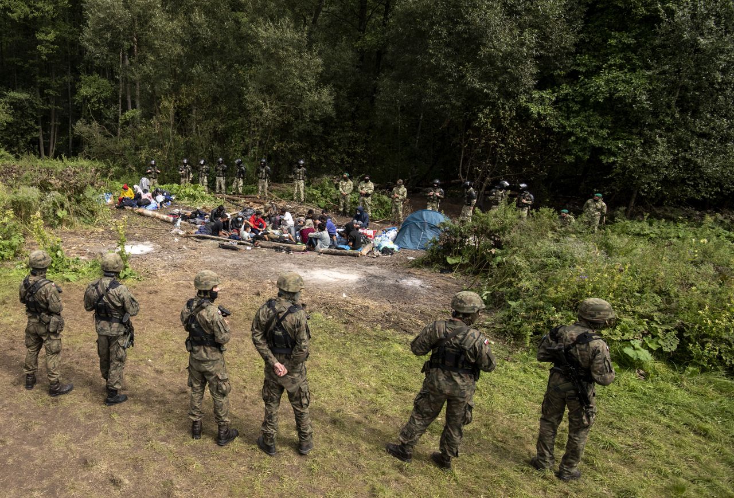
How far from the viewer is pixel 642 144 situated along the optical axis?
1670cm

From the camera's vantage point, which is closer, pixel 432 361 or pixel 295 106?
pixel 432 361

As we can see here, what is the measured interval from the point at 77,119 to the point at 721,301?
40954 millimetres

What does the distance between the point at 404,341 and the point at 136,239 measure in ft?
29.0

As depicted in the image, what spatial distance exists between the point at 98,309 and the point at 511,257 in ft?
25.1

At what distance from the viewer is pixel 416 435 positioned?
4.52 metres

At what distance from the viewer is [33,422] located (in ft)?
15.7

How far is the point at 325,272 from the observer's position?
10.7 meters

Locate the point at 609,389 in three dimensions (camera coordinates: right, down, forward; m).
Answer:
(3.48, 2.01, 6.38)

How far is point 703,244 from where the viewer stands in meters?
10.5

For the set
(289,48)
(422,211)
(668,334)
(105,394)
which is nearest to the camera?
(105,394)

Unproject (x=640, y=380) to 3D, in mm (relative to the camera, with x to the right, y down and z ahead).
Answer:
(4078, 1968, 6645)

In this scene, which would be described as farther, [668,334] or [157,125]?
[157,125]

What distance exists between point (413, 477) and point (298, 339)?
1.79m

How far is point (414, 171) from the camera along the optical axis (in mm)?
25328

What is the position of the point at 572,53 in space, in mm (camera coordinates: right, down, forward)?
(8924, -8513, 19328)

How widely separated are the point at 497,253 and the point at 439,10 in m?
12.3

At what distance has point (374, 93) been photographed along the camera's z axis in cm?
2561

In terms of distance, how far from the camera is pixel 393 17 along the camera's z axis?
21.1 meters

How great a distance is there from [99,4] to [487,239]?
77.7 ft

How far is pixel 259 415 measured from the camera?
5.27 metres

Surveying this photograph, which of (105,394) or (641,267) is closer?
(105,394)

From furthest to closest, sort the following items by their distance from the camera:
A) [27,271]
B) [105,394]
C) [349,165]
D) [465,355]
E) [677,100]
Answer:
[349,165] → [677,100] → [27,271] → [105,394] → [465,355]
